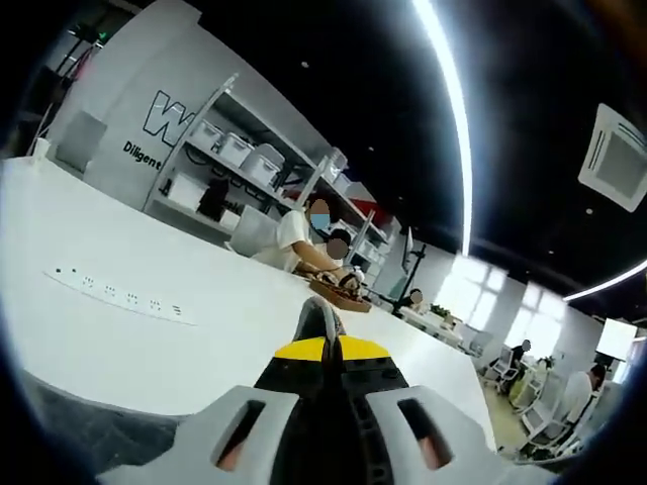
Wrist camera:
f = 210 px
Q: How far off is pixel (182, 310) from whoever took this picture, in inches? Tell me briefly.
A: Approximately 11.4 inches.
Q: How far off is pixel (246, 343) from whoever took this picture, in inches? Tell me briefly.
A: Approximately 12.6 inches.
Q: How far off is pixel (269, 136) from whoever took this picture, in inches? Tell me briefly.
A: Approximately 83.1 inches.
